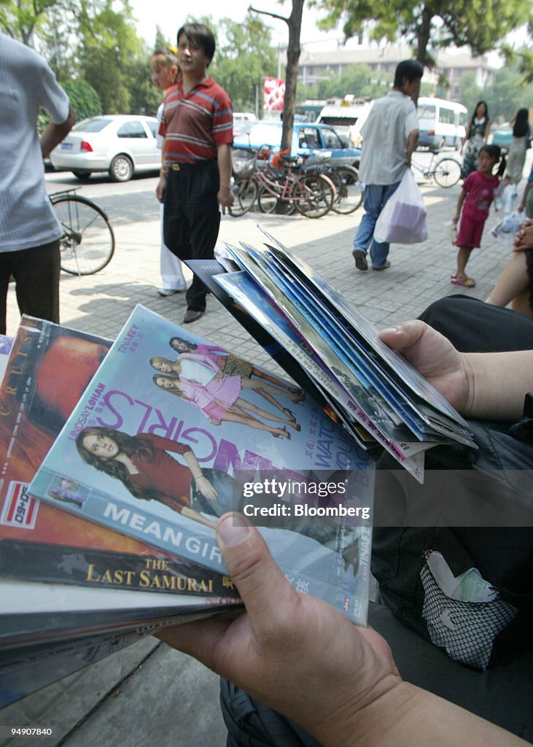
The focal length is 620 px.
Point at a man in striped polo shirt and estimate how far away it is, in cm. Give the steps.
Position in the image: (194, 157)
Endpoints: (192, 321), (196, 23)
Apparent size = sqrt((196 - 192)^2 + (321 - 23)^2) = 298 px
Actual size: about 173.2 cm
Depth = focal length * actual size / apparent size = 620 * 173.2 / 298 = 360.3 cm
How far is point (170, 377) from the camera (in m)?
1.352
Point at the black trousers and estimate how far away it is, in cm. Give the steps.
Position in the image: (192, 219)
Endpoints: (192, 166), (192, 310)
Apparent size = 310 - 166 = 144 px
Actual size: about 85.7 cm
Depth = focal length * actual size / apparent size = 620 * 85.7 / 144 = 369.0 cm
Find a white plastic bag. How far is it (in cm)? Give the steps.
Position in the image: (403, 214)
Endpoints: (396, 243), (411, 172)
Apparent size = sqrt((411 - 396)^2 + (243 - 172)^2) = 73 px
Actual size: about 53.1 cm
Depth = focal length * actual size / apparent size = 620 * 53.1 / 73 = 451.0 cm
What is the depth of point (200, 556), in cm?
124.6
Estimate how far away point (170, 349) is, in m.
1.373
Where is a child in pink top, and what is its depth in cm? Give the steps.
Position in the image: (475, 208)
Endpoints: (456, 284), (492, 145)
Apparent size = sqrt((492 - 456)^2 + (284 - 145)^2) = 144 px
Actual size: about 109.0 cm
Depth = focal length * actual size / apparent size = 620 * 109.0 / 144 = 469.3 cm
